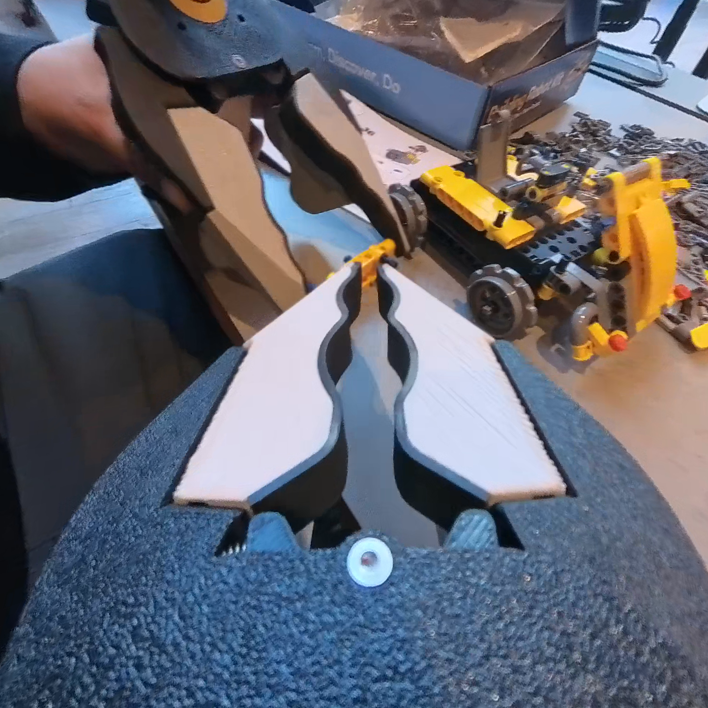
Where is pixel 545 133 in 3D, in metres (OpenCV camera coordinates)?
(0.190, -0.218, 0.358)

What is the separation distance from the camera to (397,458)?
79mm

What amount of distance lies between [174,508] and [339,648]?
3.3 cm

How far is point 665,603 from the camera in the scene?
0.054 m

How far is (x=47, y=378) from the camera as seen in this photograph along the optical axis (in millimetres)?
264

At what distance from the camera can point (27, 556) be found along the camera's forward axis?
8.02 inches

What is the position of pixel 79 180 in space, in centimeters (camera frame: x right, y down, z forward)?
(-15.2, -9.9, 22.0)

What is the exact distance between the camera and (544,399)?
8.2 cm

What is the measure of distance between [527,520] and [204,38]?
194mm

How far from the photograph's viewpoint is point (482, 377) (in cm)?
8.7

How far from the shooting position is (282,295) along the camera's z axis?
167mm

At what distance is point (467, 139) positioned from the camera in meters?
0.310

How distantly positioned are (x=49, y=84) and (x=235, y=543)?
22.3cm

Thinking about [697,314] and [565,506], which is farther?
[697,314]

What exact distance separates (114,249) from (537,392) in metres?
0.354

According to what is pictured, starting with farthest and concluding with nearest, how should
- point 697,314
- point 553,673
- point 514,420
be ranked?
point 697,314
point 514,420
point 553,673

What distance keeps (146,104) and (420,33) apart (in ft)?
0.959

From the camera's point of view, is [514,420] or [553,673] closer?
[553,673]

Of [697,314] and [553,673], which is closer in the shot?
[553,673]

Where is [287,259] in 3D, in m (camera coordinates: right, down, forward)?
(-0.027, -0.040, 0.163)

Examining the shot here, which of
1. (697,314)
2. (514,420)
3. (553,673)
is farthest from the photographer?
(697,314)

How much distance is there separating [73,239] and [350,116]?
1.325 meters

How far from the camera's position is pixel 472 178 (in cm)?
24.1
